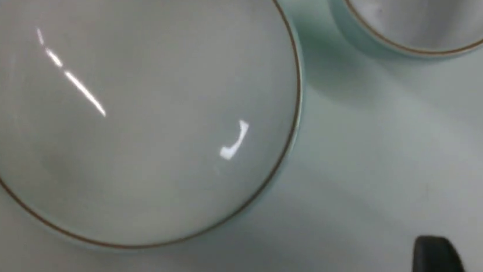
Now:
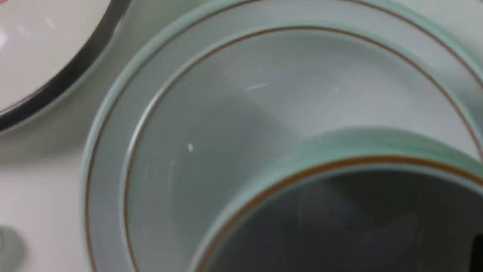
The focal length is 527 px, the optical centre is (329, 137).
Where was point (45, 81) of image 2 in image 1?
out of view
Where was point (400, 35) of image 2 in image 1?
out of view
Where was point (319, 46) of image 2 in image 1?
out of view
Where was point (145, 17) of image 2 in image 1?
out of view
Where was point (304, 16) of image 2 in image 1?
out of view
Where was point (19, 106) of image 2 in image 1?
out of view
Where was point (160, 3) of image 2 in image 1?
out of view
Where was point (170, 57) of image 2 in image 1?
out of view
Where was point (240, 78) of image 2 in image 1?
out of view
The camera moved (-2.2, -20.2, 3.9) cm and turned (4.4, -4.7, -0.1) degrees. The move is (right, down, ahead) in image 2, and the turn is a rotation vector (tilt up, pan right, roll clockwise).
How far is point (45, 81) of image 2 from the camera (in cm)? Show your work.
Same point in image 1: out of view, so can't triangulate
Estimated depth ~ 21.8 cm
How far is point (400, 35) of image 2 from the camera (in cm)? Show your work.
Same point in image 1: out of view, so can't triangulate
Estimated depth ~ 22.6 cm
